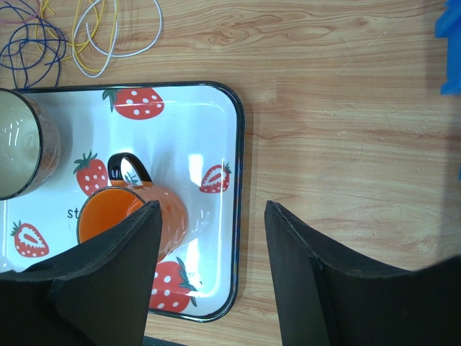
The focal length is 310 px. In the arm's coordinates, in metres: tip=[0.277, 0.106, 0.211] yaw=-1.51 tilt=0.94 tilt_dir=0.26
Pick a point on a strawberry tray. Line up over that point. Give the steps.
Strawberry tray: at (173, 123)
Spot straight below the gripper: (260, 192)
Offset right in the image ≈ -0.100 m
Offset up in the image ≈ 0.080 m
Image right, in the arm's axes = (cos(yaw), sin(yaw)) = (cos(-1.51), sin(-1.51)) = (0.061, -0.998)
Image up, in the arm's axes = (-sin(yaw), cos(yaw)) = (0.998, 0.061)
Move = offset right × image right + offset up × image up = -0.100 × (0.061, -0.998) + 0.080 × (0.998, 0.061) = (0.074, 0.105) m
New position = tip + move = (0.277, 0.106) + (0.074, 0.105) = (0.351, 0.211) m
Length of the move = √(0.074² + 0.105²) = 0.128 m
Lined up to begin with (within 0.02 m)? 0.128 ≥ 0.02, so no
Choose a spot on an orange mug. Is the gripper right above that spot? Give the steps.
Orange mug: at (115, 201)
Spot straight below the gripper: (260, 192)
Offset right in the image ≈ -0.136 m
Offset up in the image ≈ -0.007 m
Image right, in the arm's axes = (cos(yaw), sin(yaw)) = (cos(-1.51), sin(-1.51)) = (0.061, -0.998)
Image up, in the arm's axes = (-sin(yaw), cos(yaw)) = (0.998, 0.061)
Move = offset right × image right + offset up × image up = -0.136 × (0.061, -0.998) + (-0.007) × (0.998, 0.061) = (-0.015, 0.135) m
New position = tip + move = (0.277, 0.106) + (-0.015, 0.135) = (0.262, 0.241) m
Length of the move = √((-0.015)² + 0.135²) = 0.136 m
Lined up (within 0.02 m)? 0.136 ≥ 0.02, so no
